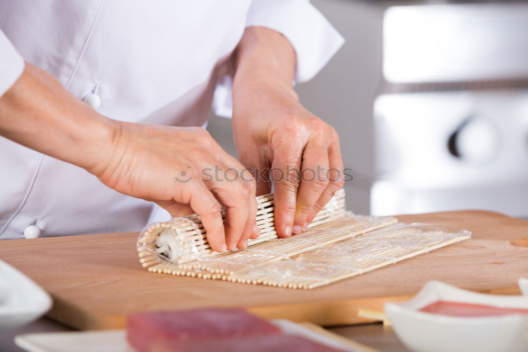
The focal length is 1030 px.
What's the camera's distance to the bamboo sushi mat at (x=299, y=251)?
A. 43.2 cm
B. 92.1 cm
B
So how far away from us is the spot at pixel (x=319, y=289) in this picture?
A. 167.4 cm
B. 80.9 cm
B
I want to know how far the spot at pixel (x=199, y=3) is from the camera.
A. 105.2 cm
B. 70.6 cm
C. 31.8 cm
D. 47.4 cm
A
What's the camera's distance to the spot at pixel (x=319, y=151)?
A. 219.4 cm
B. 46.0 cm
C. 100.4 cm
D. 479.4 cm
C
